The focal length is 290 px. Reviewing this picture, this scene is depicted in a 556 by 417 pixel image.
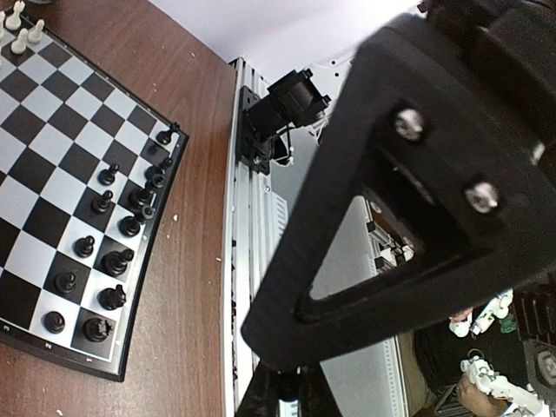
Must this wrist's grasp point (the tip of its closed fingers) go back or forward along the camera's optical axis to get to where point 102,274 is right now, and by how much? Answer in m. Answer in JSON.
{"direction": "forward", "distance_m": 0.101}

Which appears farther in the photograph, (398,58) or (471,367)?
(471,367)

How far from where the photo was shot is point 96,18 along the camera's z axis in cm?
28.1

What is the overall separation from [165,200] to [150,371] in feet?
0.54

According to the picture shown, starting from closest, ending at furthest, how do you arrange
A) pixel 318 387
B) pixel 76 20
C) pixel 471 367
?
pixel 318 387 < pixel 76 20 < pixel 471 367

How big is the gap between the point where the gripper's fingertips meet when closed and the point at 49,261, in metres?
0.18

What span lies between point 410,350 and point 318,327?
0.88 meters

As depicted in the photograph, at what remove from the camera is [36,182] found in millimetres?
168

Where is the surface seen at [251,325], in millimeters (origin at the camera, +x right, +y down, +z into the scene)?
(-8, 26, 68)

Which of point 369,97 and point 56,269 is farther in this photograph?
point 56,269

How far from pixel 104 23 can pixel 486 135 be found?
0.46 m

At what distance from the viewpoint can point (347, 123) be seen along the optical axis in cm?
5.7

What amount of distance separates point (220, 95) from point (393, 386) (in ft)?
2.32

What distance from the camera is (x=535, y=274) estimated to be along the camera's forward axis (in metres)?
0.04

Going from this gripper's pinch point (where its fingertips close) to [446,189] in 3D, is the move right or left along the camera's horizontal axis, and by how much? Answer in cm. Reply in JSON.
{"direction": "right", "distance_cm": 3.3}

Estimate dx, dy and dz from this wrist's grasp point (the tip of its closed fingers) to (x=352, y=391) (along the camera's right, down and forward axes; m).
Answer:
(0.111, 0.241, 0.332)

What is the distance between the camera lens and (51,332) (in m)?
0.14

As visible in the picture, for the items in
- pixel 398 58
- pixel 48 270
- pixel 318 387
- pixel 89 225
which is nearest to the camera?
pixel 398 58

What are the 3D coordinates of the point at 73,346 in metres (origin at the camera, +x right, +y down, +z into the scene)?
(-0.147, 0.090, 0.152)

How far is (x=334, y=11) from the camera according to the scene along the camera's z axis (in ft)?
1.69

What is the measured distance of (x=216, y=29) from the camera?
50.1cm

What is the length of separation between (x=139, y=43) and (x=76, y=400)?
0.43 meters

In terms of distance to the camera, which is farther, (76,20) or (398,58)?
(76,20)

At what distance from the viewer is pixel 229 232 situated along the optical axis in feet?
1.18

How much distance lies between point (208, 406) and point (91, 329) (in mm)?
137

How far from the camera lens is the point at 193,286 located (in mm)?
282

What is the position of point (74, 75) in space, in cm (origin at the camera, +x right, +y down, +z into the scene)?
(-21.5, -14.4, 22.1)
